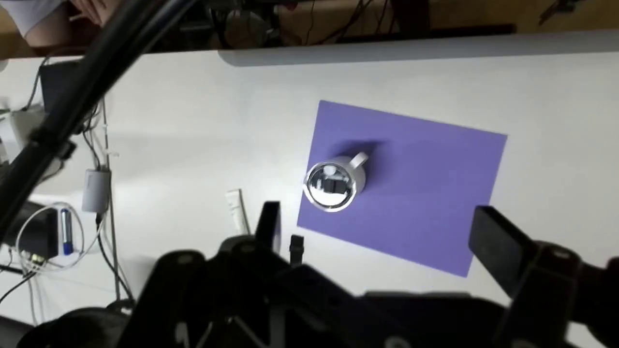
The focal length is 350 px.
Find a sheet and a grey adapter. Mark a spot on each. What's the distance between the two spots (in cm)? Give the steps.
Sheet: pixel (426, 179), depth ≈ 62.7 cm
Grey adapter: pixel (95, 190), depth ≈ 84.6 cm
Offset across the image ≈ 71.8 cm
Depth offset = 84.6 - 62.7 = 21.9 cm
Straight-line distance = sqrt(offset across the image^2 + depth offset^2) = sqrt(71.8^2 + 21.9^2) = 75.1 cm
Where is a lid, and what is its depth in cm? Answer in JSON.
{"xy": [331, 194], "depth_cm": 58.6}
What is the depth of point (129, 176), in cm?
84.2
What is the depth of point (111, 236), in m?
0.89
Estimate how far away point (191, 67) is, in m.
0.74
